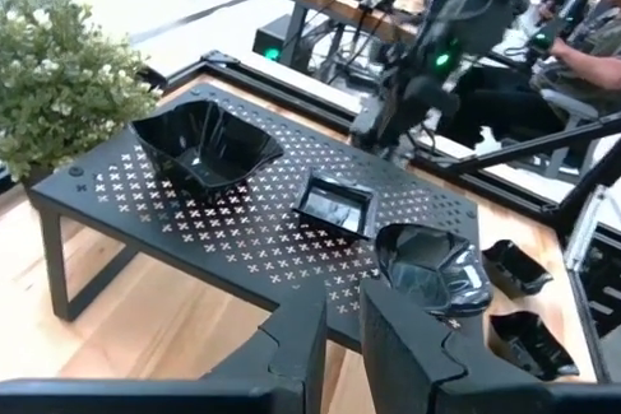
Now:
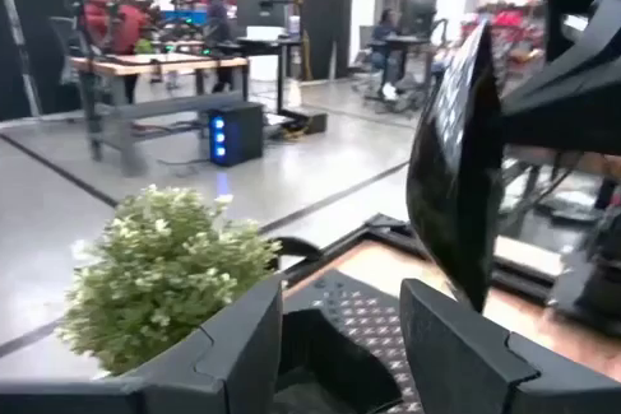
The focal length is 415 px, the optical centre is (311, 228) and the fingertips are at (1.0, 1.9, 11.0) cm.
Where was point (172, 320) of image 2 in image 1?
[73, 110]
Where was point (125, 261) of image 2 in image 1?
[10, 50]
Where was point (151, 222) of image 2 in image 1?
[28, 11]
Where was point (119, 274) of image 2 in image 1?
[8, 62]
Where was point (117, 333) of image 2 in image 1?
[10, 121]
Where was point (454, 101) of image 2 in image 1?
out of view
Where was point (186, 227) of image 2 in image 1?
[67, 22]
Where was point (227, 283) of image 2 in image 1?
[121, 80]
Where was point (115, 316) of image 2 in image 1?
[8, 105]
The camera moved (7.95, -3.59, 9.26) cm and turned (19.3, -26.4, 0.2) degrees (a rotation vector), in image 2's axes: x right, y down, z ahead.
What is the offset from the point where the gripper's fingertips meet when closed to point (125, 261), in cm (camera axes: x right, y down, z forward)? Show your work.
Same point in image 1: (10, 50)
Lens distortion: small
Without the rotation = (10, 50) rotated by (-19.3, 26.4, -0.2) degrees = (252, 218)
Parallax in x = 252 − 125 = 127 px
Pixels from centre = 252 − 311 = -59 px
Depth = (focal length × move right − pixels from centre × move ahead) ÷ parallax = (415 × 7.95 − (-59) × 9.26) ÷ 127 = (3299.25 − (-546.34)) ÷ 127 = 3845.59 ÷ 127 = 30.3 cm
Right of the camera ≈ -13.7 cm
Down from the camera ≈ 2.5 cm
Offset = (right, down, depth) − fingertips = (-13.7, 2.5, 30.3) − (1.0, 1.9, 11.0) = (-14.7, 0.6, 19.3) cm
Is that point where the fingertips would close? no
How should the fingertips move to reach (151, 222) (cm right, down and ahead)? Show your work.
Same point in image 1: (28, 11)
Lens distortion: small
Without the rotation = (28, 11) rotated by (-19.3, 26.4, -0.2) degrees = (267, 189)
Parallax in x = 267 − 151 = 116 px
Pixels from centre = 267 − 311 = -44 px
Depth = (focal length × move right − pixels from centre × move ahead) ÷ parallax = (415 × 7.95 − (-44) × 9.26) ÷ 116 = (3299.25 − (-407.44)) ÷ 116 = 3706.69 ÷ 116 = 32.0 cm
Right of the camera = (x − centre x) × depth ÷ focal length = (151 − 311) × 32.0 ÷ 415 = -12.3 cm
Down from the camera = (y − centre y) × depth ÷ focal length = (222 − 228) × 32.0 ÷ 415 = -0.5 cm
Offset = (right, down, depth) − fingertips = (-12.3, -0.5, 32.0) − (1.0, 1.9, 11.0) = (-13.3, -2.4, 21.0) cm
Is that point where the fingertips would close? no
